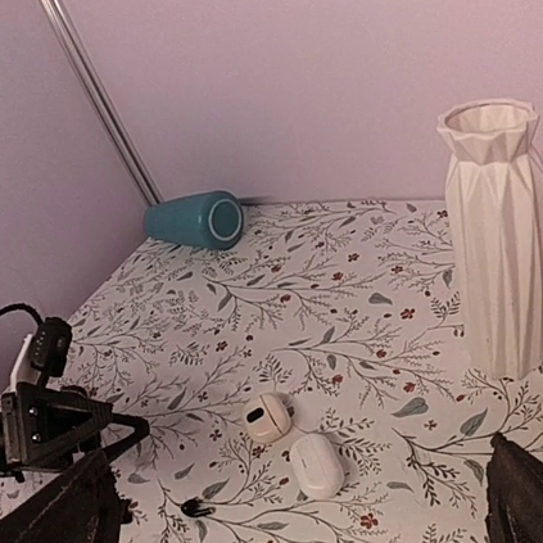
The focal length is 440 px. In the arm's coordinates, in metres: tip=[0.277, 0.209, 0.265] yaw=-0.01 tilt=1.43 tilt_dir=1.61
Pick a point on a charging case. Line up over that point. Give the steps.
Charging case: pixel (315, 461)
Where the gripper would land: below the image
Gap right in the image: about -0.069 m
Gap up in the image: about 0.139 m
Image right, in the arm's axes = (cos(yaw), sin(yaw)) = (cos(-0.01), sin(-0.01)) = (1.000, -0.010)
Image up, in the arm's axes = (-sin(yaw), cos(yaw)) = (0.010, 1.000)
Move = gap right * image right + gap up * image up = -0.069 * (1.000, -0.010) + 0.139 * (0.010, 1.000) = (-0.068, 0.140) m
New position = tip + move = (0.277, 0.209) + (-0.068, 0.140) = (0.209, 0.349) m
Distance to move = sqrt((-0.068)^2 + 0.140^2) = 0.156 m
Lined up before moving (within 0.02 m)? 0.156 >= 0.02, so no
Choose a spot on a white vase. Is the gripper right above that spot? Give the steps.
White vase: pixel (497, 197)
Where the gripper would land: below the image
Gap right in the image: about 0.115 m
Gap up in the image: about 0.183 m
Image right, in the arm's axes = (cos(yaw), sin(yaw)) = (cos(-0.01), sin(-0.01)) = (1.000, -0.010)
Image up, in the arm's axes = (-sin(yaw), cos(yaw)) = (0.010, 1.000)
Move = gap right * image right + gap up * image up = 0.115 * (1.000, -0.010) + 0.183 * (0.010, 1.000) = (0.117, 0.182) m
New position = tip + move = (0.277, 0.209) + (0.117, 0.182) = (0.394, 0.391) m
Distance to move = sqrt(0.117^2 + 0.182^2) = 0.216 m
Lined up (within 0.02 m)? 0.216 >= 0.02, so no
